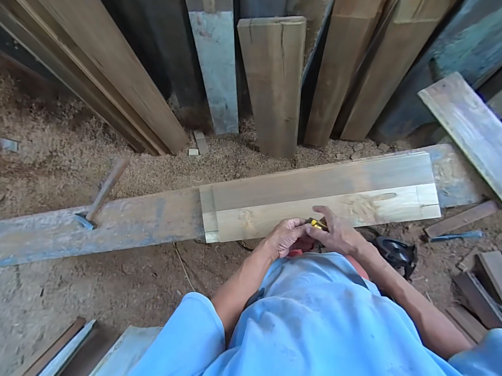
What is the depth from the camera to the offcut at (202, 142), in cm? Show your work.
Edges: (196, 129), (205, 154)
Actual size across the line of sight: about 13.9 cm
Apparent size = sqrt((205 - 196)^2 + (154 - 129)^2) = 27 px
Focal length: about 220 px
Distance = focal length * actual size / apparent size = 220 * 13.9 / 27 = 113.3 cm
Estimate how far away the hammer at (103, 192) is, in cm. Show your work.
Edges: (122, 158), (86, 228)
Actual size across the line of sight: about 28.3 cm
Apparent size = sqrt((122 - 86)^2 + (228 - 158)^2) = 79 px
Distance = focal length * actual size / apparent size = 220 * 28.3 / 79 = 78.8 cm
